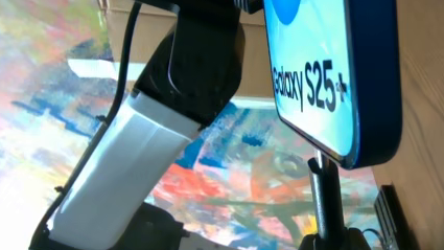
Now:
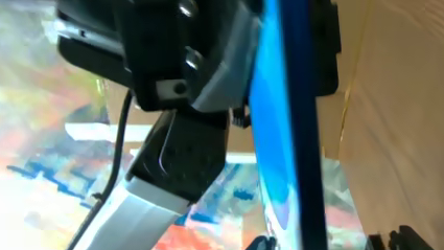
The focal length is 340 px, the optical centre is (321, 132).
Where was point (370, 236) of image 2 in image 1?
[382, 186]
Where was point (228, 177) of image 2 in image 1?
[237, 122]
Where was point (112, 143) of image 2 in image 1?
[116, 81]
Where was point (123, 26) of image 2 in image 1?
moved
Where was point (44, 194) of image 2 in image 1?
[51, 131]
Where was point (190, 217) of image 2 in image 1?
[198, 160]
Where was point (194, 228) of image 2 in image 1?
[203, 172]
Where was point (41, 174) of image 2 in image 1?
[47, 111]
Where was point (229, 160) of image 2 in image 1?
[238, 104]
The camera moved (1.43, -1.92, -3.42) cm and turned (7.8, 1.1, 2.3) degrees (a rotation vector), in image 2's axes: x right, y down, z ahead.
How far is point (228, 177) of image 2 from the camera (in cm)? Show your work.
In image 1: (237, 122)
Lens distortion: small
Corrected for the turn = (237, 122) rotated by (-7.8, -1.1, -2.3) degrees = (230, 172)
Disparity in y = 172 − 177 = -5 px, too small to triangulate
Depth by eye ≈ 100.4 cm
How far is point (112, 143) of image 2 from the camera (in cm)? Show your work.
In image 1: (116, 81)
Lens distortion: small
Corrected for the turn = (116, 81) rotated by (-7.8, -1.1, -2.3) degrees = (108, 136)
Disparity in y = 136 − 143 = -7 px, too small to triangulate
Depth by eye ≈ 89.0 cm
